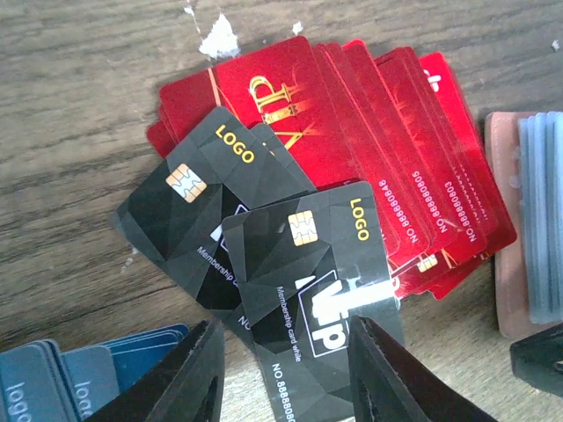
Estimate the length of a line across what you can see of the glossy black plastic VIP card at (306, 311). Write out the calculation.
True span: about 5.3 cm
Opposite edges: (251, 326), (392, 289)
Span in the image = sqrt((392 - 251)^2 + (326 - 289)^2) = 146 px
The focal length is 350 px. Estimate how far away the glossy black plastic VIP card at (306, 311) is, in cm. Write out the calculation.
Depth = focal length * true span / span in the image = 350 * 5.3 / 146 = 12.7 cm
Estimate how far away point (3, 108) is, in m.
0.10
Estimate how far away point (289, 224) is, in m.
0.12
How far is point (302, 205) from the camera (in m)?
0.12
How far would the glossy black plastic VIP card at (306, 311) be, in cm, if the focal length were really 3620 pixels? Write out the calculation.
Depth = focal length * true span / span in the image = 3620 * 5.3 / 146 = 131.4 cm
